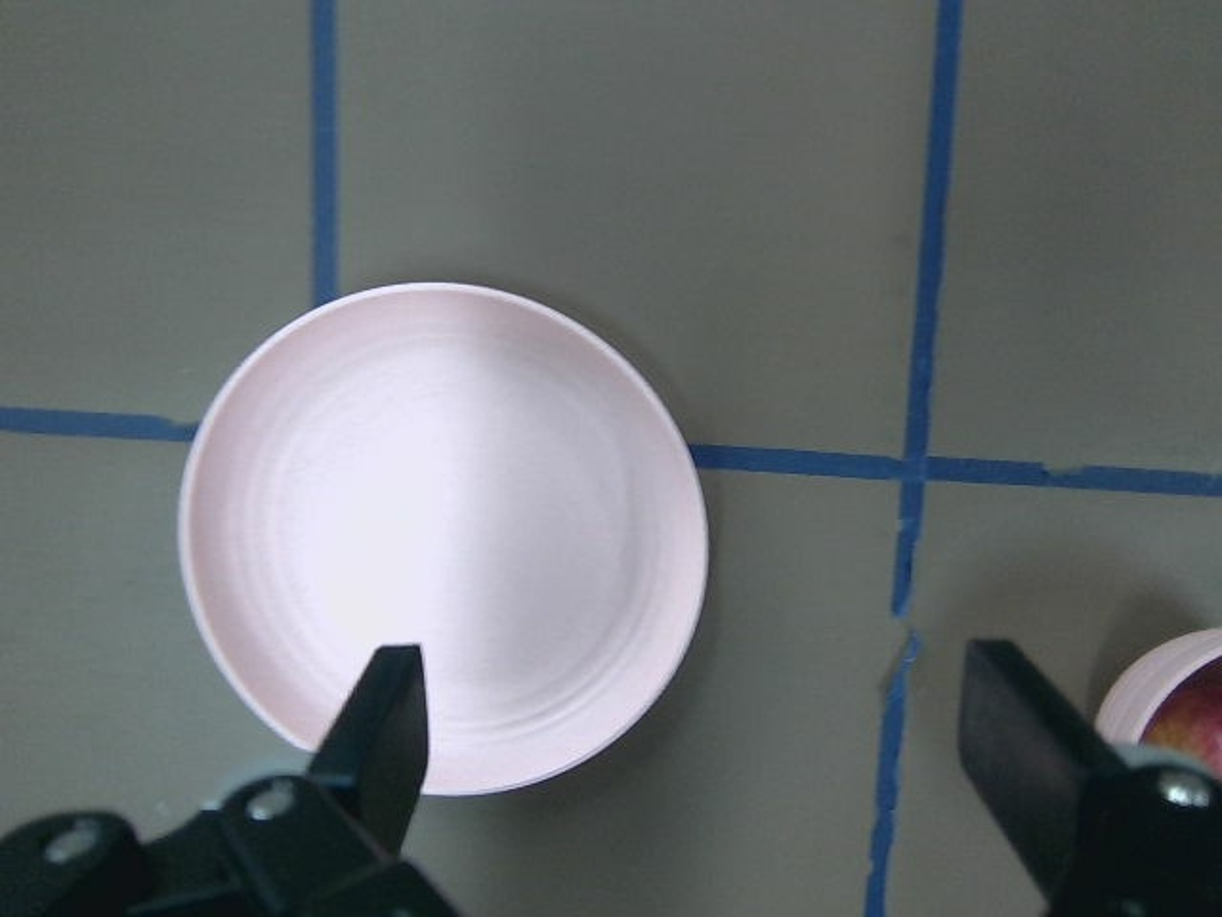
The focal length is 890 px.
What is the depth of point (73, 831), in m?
0.094
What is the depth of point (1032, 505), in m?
0.371
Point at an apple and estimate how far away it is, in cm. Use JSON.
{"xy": [1186, 725], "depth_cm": 34.0}
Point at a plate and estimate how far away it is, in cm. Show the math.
Pixel: (434, 467)
Edge pixels: (193, 443), (696, 624)
Span in pixels = √((696 − 193)² + (624 − 443)²) = 535 px
True span ≈ 20.1 cm
Depth = focal length × true span / span in pixels = 890 × 20.1 / 535 = 33.4 cm
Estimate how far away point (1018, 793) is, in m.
0.124
